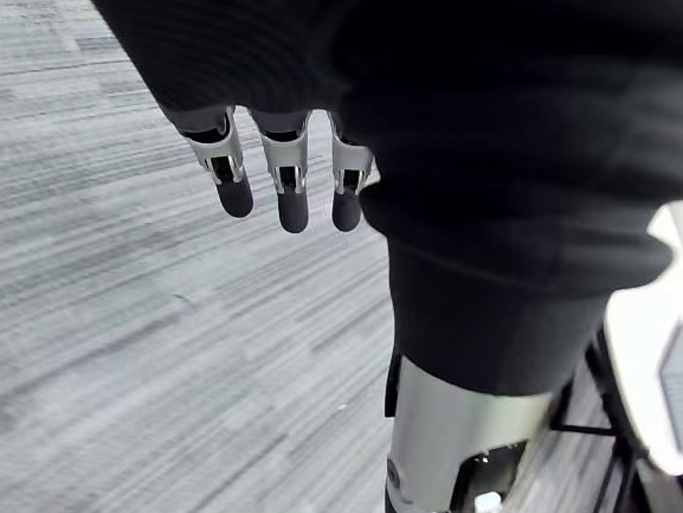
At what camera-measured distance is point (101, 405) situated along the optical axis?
464 millimetres

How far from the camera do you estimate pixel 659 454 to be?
705mm

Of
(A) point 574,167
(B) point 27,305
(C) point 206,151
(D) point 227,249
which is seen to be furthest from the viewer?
(D) point 227,249

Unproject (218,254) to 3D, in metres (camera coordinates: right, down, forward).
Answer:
(-0.198, -0.003, 0.594)

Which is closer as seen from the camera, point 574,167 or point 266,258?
point 574,167

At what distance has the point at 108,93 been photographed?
0.564 m

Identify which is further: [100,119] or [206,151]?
[100,119]

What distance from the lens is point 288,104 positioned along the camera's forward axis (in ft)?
0.236

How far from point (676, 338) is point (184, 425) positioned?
110.1cm

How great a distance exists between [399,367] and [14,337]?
21.19 inches

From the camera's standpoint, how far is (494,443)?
6.5 centimetres

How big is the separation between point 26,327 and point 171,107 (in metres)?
0.510

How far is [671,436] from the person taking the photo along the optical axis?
738mm

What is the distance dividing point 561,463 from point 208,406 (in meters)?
1.087

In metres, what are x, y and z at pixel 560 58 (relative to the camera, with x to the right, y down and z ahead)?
(0.025, -0.022, 0.041)

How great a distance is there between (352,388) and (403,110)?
2.247ft

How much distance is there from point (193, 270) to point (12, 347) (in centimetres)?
22.0

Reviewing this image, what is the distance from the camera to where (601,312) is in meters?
0.058

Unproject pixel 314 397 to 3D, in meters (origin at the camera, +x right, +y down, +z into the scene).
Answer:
(-0.048, 0.251, 0.631)

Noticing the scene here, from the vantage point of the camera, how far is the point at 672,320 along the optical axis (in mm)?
849

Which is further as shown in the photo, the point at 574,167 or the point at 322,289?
the point at 322,289

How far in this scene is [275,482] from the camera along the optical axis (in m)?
0.560

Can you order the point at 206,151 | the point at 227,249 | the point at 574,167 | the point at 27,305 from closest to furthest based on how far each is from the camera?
the point at 574,167 < the point at 206,151 < the point at 27,305 < the point at 227,249
